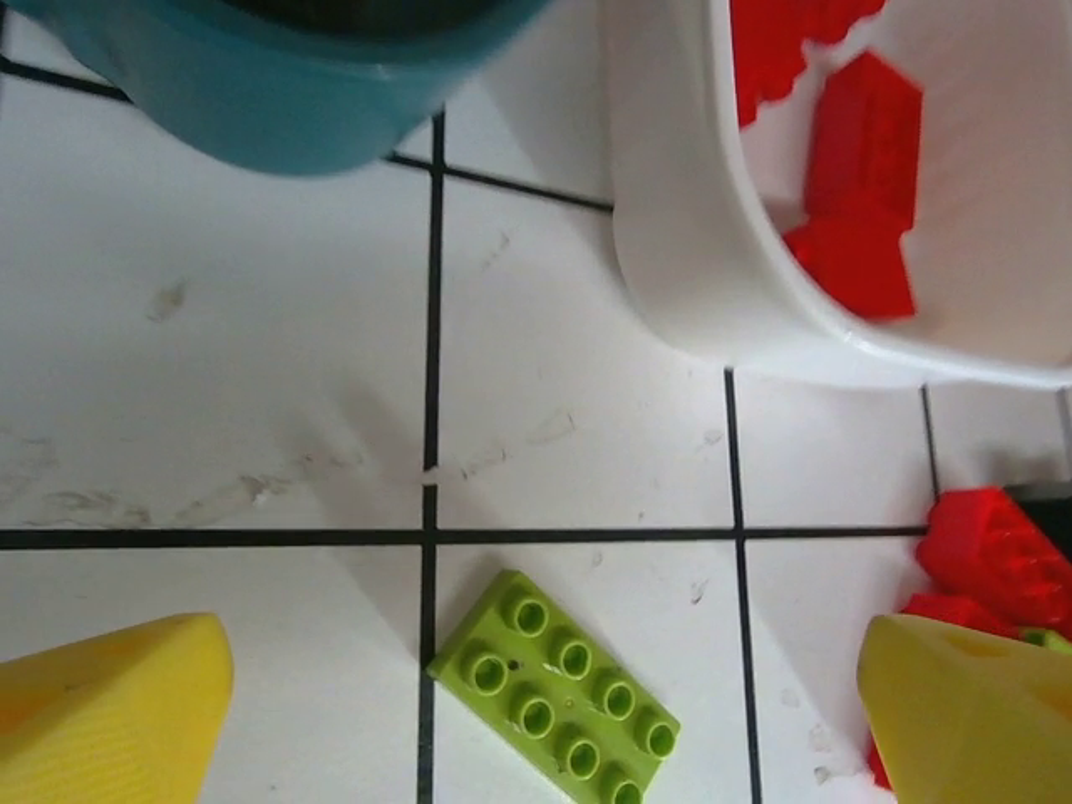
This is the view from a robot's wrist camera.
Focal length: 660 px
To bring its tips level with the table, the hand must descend 0.073 metres.
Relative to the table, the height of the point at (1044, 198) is 0.051 metres.
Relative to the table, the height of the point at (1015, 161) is 0.044 metres.
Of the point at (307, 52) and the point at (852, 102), the point at (852, 102) is lower.
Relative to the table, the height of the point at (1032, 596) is 0.023 metres.
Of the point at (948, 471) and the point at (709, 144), the point at (948, 471) is lower.
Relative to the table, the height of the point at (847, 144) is 0.021 metres.
